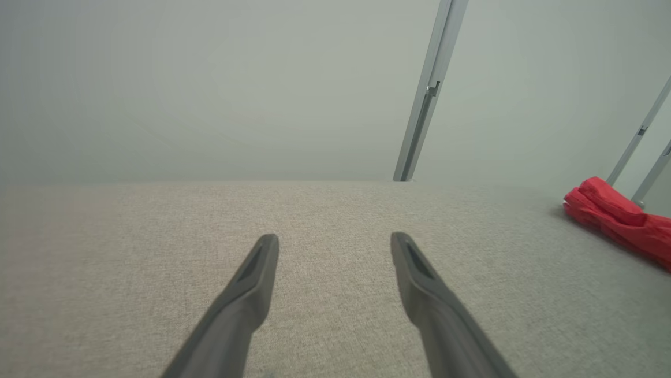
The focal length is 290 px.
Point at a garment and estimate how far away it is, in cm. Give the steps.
Pixel: (627, 225)
Edge pixels: (621, 245), (640, 207)
Apparent size = sqrt((640 - 621)**2 + (245 - 207)**2) = 42 px
Physical size ~ 5.2 cm
Distance = focal length * physical size / apparent size = 290 * 5.2 / 42 = 35.9 cm
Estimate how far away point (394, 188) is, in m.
0.40
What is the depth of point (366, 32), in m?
0.59
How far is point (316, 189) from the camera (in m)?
0.35
